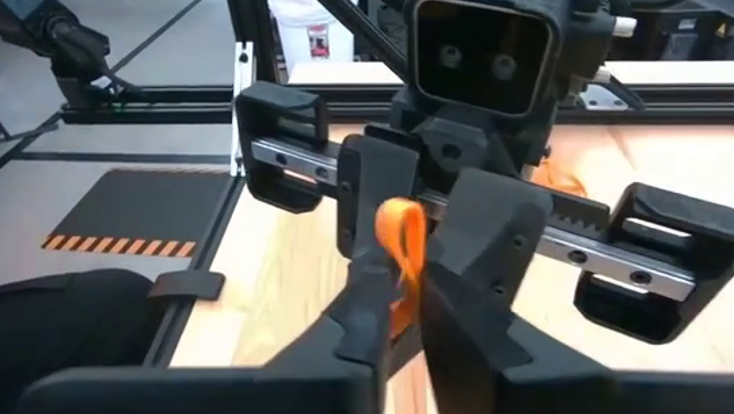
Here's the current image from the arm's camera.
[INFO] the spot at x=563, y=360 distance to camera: 2.4 in.
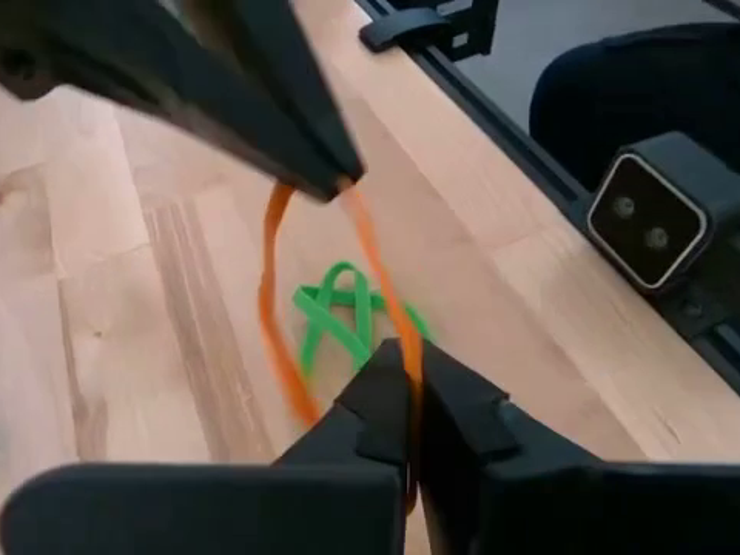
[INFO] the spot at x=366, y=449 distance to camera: 2.4 in.
